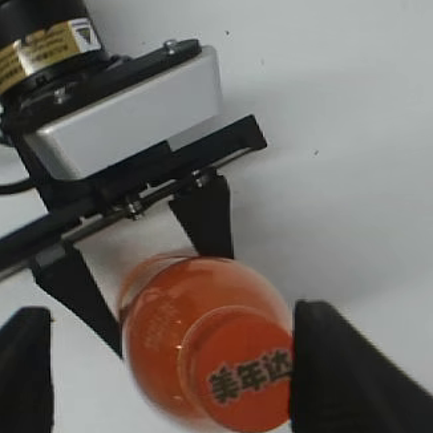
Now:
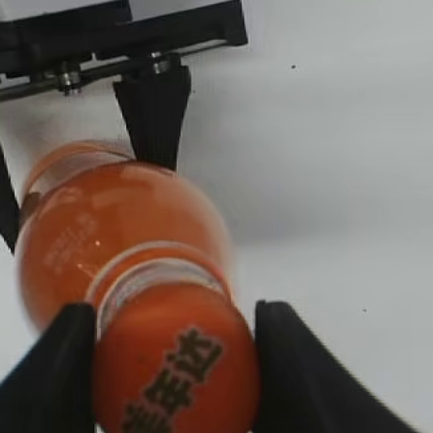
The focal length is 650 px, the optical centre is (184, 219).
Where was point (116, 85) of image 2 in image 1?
[170, 203]
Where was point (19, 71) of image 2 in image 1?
[94, 211]
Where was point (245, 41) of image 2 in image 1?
[265, 144]
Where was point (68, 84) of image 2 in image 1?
[133, 212]
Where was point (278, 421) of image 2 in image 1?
on the gripper
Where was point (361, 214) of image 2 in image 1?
[414, 263]
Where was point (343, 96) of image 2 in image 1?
[368, 165]
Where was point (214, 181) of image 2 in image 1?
[273, 263]
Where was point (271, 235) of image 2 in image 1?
[336, 300]
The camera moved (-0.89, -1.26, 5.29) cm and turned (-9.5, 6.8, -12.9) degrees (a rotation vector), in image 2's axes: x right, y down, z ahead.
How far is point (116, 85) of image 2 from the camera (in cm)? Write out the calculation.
In image 1: (170, 203)
Lens distortion: small
Corrected for the turn = (170, 203) rotated by (9.5, -6.8, 12.9) degrees = (108, 82)
Disparity in x = 108 - 116 = -8 px, too small to triangulate
Depth by eye ≈ 27.0 cm
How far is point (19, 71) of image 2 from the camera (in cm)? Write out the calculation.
In image 1: (94, 211)
Lens distortion: small
Corrected for the turn = (94, 211) rotated by (9.5, -6.8, 12.9) degrees = (28, 71)
Disparity in x = 28 - 19 = 9 px, too small to triangulate
Depth by eye ≈ 22.4 cm
